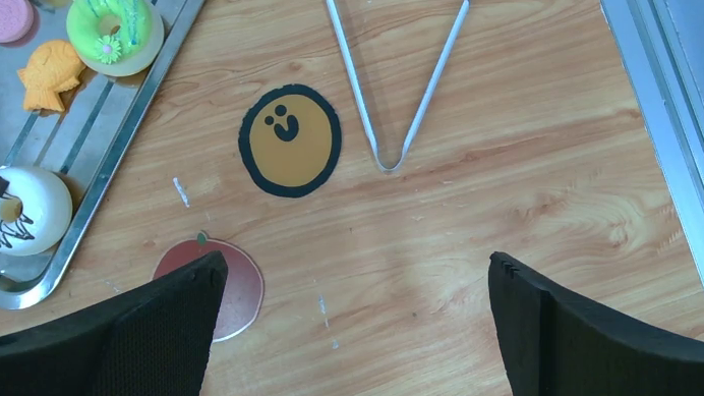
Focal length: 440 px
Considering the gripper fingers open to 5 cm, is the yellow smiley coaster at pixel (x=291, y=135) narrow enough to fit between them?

no

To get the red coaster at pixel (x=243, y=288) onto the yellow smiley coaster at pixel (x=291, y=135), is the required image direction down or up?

up

